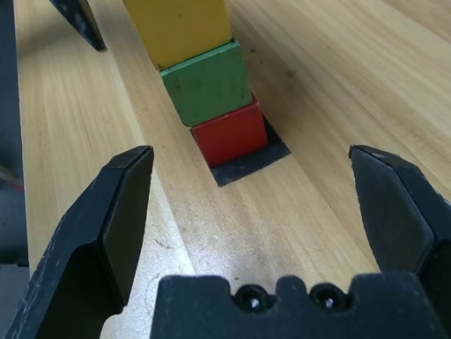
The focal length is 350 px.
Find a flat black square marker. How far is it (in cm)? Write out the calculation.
Location: (254, 164)
Endpoints: (217, 184), (279, 136)
Size in pixels = sqrt((279 - 217)^2 + (184 - 136)^2) = 78 px
Actual size ≈ 5.0 cm
Depth = focal length * actual size / size in pixels = 350 * 5.0 / 78 = 22.4 cm
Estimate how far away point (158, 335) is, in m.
0.055
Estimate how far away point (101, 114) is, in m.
0.270
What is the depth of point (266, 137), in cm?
21.4
